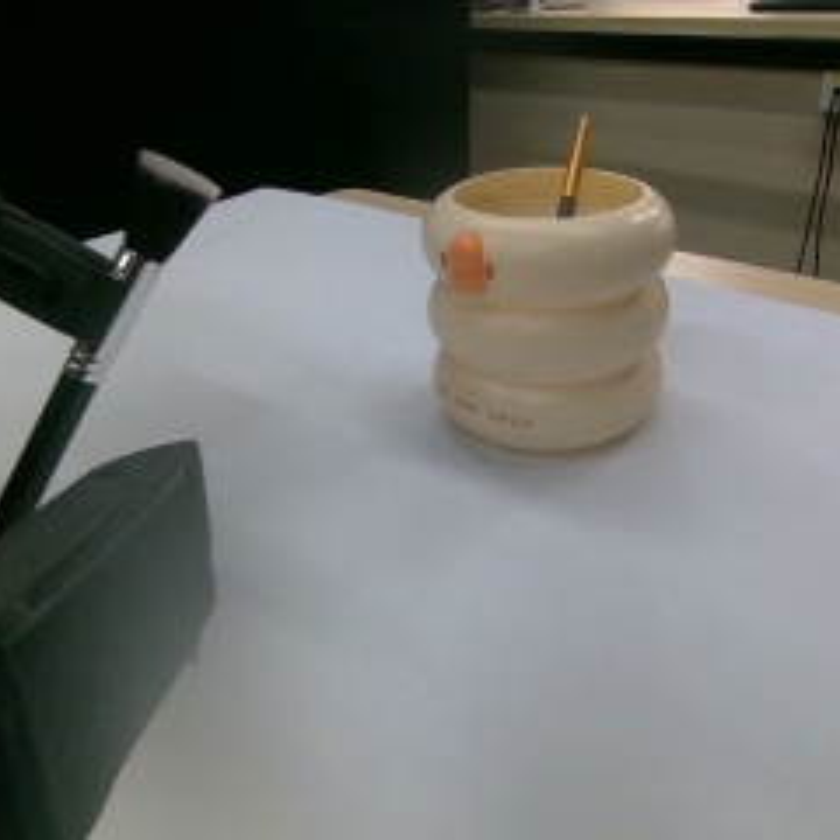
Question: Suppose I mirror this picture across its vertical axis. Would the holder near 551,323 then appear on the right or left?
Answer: left

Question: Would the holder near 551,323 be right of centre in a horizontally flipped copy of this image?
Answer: no

